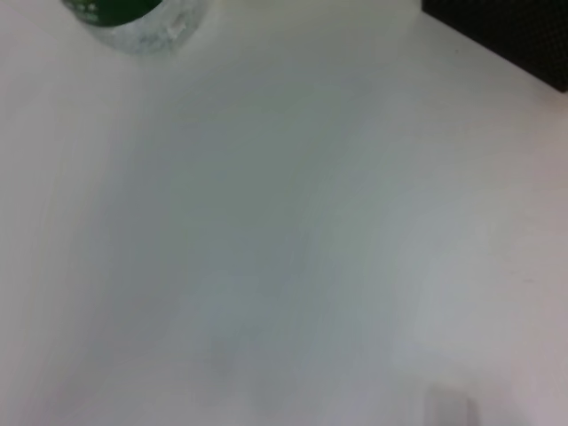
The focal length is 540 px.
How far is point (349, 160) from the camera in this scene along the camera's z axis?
22.8 centimetres

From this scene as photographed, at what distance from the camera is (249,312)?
221mm

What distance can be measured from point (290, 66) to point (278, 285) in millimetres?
100

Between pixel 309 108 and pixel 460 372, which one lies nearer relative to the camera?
pixel 460 372

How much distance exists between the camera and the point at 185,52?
0.261 metres

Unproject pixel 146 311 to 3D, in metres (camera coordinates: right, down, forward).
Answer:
(-0.061, 0.041, 0.231)

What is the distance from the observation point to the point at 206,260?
0.231 metres

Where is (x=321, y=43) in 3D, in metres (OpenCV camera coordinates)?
(0.014, -0.077, 0.245)

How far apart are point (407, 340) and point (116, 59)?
0.630 feet

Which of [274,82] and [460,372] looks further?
[274,82]

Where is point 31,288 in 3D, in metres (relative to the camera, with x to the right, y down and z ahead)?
(-0.117, 0.034, 0.246)

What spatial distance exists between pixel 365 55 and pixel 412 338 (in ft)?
0.404

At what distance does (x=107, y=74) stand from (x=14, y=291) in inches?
4.42

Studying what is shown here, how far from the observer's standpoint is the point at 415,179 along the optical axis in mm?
219

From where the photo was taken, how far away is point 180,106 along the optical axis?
253mm

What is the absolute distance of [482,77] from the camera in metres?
0.224

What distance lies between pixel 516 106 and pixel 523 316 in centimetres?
8.4

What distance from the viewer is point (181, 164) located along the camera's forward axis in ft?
0.806

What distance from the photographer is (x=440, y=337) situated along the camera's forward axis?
0.202 metres

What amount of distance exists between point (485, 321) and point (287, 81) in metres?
0.132

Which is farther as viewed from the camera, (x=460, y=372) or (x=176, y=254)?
(x=176, y=254)
